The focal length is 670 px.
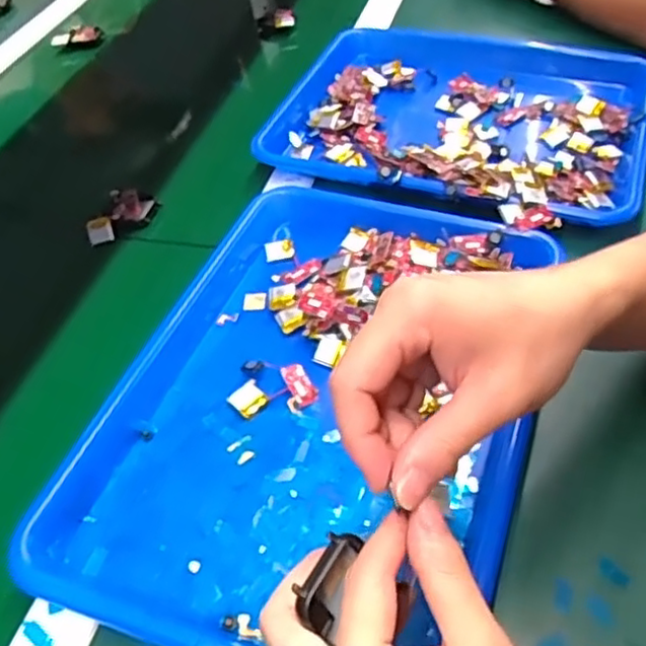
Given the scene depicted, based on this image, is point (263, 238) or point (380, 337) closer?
point (380, 337)

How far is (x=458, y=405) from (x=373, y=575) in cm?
7.0

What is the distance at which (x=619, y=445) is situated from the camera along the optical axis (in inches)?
15.44

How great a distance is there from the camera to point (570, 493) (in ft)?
1.26

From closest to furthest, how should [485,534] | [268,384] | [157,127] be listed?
[485,534] → [268,384] → [157,127]

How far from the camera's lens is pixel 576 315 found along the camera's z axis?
268mm

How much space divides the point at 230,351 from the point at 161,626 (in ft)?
0.60

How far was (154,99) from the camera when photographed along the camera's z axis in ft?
4.49

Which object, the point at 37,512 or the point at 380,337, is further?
the point at 37,512

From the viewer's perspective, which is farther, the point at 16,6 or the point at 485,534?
the point at 16,6

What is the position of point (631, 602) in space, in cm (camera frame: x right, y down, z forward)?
(16.0, 14.4, 34.3)

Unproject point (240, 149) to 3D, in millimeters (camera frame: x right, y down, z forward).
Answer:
(-199, -428, 1627)

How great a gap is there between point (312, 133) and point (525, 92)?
23.0cm

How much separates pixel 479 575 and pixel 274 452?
0.451ft

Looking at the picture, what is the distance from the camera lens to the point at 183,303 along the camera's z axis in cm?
49.5

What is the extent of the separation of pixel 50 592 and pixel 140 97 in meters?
1.17

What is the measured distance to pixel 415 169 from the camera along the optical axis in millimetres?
532

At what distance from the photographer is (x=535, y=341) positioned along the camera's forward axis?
25.9 centimetres

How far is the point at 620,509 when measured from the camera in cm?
37.6

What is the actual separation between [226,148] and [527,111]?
1.14 meters

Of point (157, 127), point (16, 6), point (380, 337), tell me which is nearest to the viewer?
point (380, 337)

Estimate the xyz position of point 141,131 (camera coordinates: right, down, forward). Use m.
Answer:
(-0.370, -0.397, 1.379)

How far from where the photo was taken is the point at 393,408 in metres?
0.29
